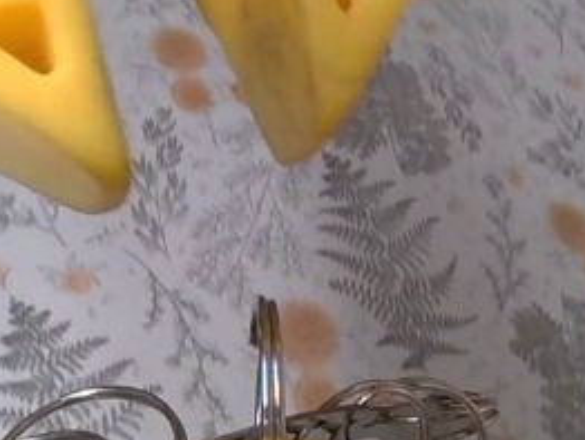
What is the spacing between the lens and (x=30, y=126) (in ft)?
0.213

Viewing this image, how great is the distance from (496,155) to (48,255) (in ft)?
1.114

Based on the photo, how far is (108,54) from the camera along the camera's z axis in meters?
0.564

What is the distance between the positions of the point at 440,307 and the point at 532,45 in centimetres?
29.8

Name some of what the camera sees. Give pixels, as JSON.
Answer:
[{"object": "keyring", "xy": [271, 396]}]

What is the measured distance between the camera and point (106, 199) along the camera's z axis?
0.236 feet

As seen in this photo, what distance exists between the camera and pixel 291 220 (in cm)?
54.6

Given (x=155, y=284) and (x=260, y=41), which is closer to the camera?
(x=260, y=41)

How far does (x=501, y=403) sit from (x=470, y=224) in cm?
12.6

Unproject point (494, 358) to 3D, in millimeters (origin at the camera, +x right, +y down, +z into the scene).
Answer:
(123, 84, 544)

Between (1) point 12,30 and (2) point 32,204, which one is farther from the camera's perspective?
(2) point 32,204

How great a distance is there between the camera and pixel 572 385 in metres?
0.555

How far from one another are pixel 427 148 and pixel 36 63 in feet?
1.869

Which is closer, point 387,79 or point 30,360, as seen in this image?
point 30,360

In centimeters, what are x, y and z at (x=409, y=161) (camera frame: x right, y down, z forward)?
(8.1, -4.1, 61.1)

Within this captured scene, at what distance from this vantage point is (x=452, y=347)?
538 millimetres

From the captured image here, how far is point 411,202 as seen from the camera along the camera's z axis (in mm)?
590

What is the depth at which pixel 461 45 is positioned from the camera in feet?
2.309
